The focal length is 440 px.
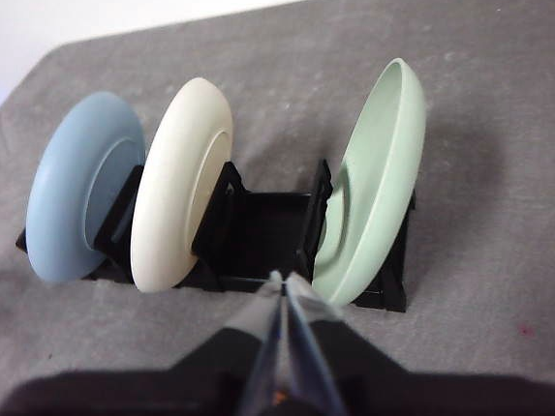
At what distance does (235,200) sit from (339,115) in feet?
0.564

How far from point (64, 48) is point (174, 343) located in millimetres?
787

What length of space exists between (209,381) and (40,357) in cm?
49.8

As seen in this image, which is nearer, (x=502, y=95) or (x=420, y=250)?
(x=420, y=250)

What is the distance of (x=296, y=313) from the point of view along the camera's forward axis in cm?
10.5

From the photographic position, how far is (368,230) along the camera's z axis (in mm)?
244

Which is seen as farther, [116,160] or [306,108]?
[306,108]

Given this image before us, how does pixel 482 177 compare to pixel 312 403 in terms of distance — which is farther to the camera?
pixel 482 177

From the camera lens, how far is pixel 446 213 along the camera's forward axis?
1.328 feet

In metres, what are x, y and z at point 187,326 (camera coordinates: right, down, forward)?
(-0.088, 0.116, 0.430)

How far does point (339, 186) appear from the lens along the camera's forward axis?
1.422 ft

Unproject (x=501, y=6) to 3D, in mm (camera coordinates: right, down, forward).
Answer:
(280, -253, 542)

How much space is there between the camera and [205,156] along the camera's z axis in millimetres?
347

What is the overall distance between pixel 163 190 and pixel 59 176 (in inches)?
4.33

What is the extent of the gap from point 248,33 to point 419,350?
1.867 feet

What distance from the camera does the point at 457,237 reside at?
0.387 meters

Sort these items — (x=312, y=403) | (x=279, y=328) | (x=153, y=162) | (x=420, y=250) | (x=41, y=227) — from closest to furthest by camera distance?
(x=312, y=403) → (x=279, y=328) → (x=153, y=162) → (x=41, y=227) → (x=420, y=250)

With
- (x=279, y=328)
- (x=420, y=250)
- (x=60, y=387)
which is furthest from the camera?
(x=420, y=250)

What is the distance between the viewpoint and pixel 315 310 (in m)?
0.106

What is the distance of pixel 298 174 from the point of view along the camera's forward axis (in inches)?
19.68

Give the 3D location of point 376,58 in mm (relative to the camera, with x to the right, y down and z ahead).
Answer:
(129, -196, 569)

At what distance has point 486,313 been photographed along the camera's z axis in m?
0.342

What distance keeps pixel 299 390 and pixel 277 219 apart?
0.362 m
